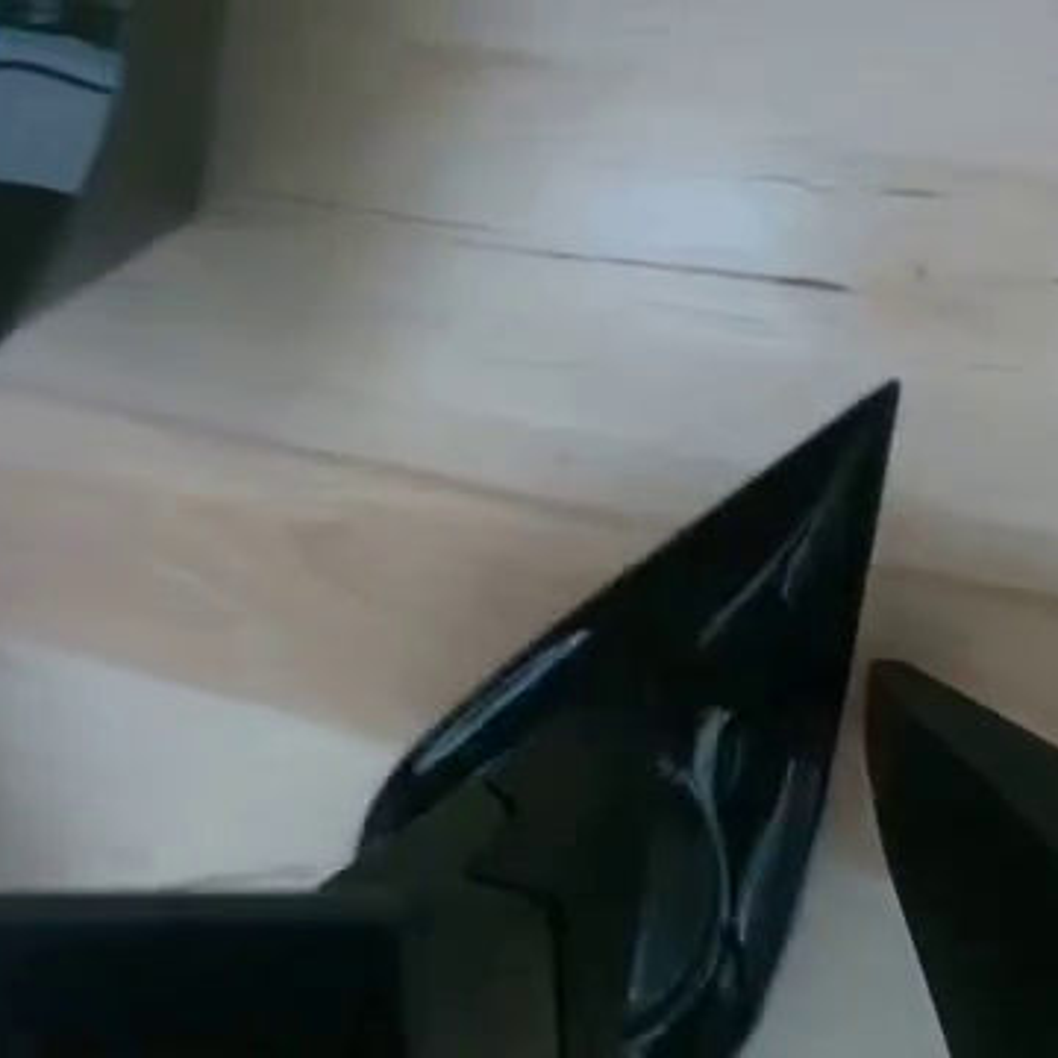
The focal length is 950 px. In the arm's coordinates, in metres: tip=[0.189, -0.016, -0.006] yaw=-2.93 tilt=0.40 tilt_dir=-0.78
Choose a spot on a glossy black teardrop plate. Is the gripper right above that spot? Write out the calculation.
Glossy black teardrop plate: at (706, 648)
Going straight down, the gripper lands at: (761, 693)
Gap right in the image ≈ -0.006 m
Gap up in the image ≈ 0.006 m
Image right, in the arm's axes = (cos(yaw), sin(yaw)) = (cos(-2.93), sin(-2.93)) = (-0.978, -0.210)
Image up, in the arm's axes = (-sin(yaw), cos(yaw)) = (0.210, -0.978)
Move = gap right · image right + gap up · image up = -0.006 · (-0.978, -0.210) + 0.006 · (0.210, -0.978) = (0.007, -0.005) m
New position = tip + move = (0.189, -0.016) + (0.007, -0.005) = (0.196, -0.021) m
Distance to move = √(0.007² + (-0.005)²) = 0.009 m
Lined up (within 0.02 m)? 0.009 < 0.02, so yes
